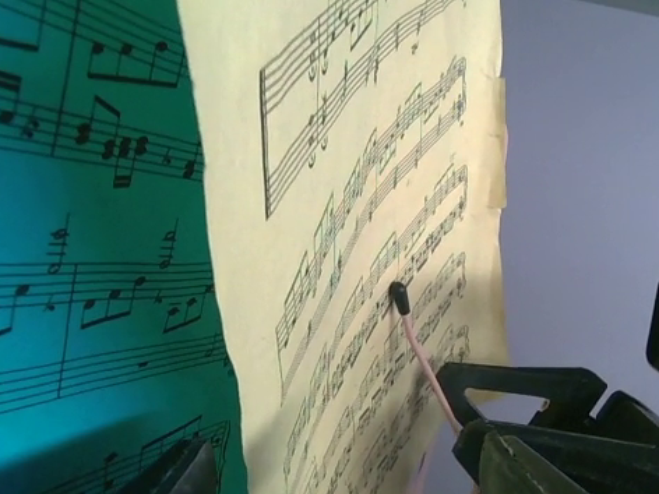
1. the depth at the surface at (87, 140)?
(A) 0.186 m
(B) 0.087 m
B
2. the depth at the surface at (573, 426)?
(A) 1.307 m
(B) 0.748 m
(C) 0.245 m
(D) 0.428 m
C
3. the depth at the surface at (85, 277)?
(A) 0.025 m
(B) 0.092 m
(C) 0.048 m
(D) 0.013 m
B
4. the depth at the surface at (38, 223)?
(A) 0.191 m
(B) 0.083 m
(C) 0.126 m
B
5. the depth at the surface at (55, 470)?
(A) 0.095 m
(B) 0.039 m
(C) 0.061 m
A
